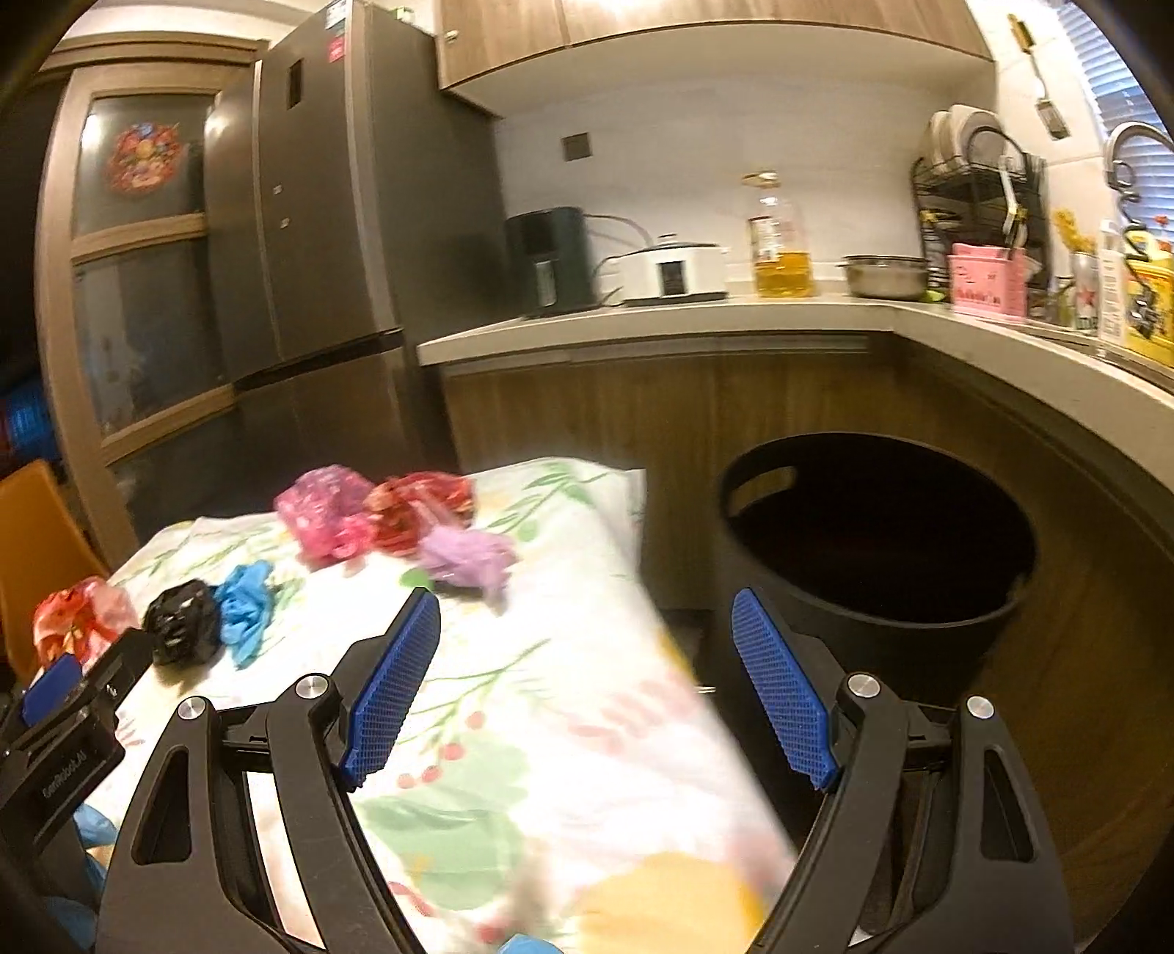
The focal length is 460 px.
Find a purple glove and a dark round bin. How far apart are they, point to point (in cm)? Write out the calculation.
Purple glove: pixel (454, 555), depth ≈ 32.0 cm
Dark round bin: pixel (890, 551), depth ≈ 32.7 cm
Difference in the image plane ≈ 36.1 cm
Depth difference = 32.7 - 32.0 = 0.7 cm
Distance = √(difference in the image plane² + depth difference²) = √(36.1² + 0.7²) = 36.1 cm
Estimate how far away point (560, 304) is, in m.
1.123
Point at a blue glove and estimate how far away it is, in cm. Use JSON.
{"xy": [246, 604], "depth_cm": 28.9}
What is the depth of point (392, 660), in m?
0.083
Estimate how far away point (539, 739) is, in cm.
20.9
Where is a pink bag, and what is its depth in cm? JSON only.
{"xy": [323, 511], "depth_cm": 37.5}
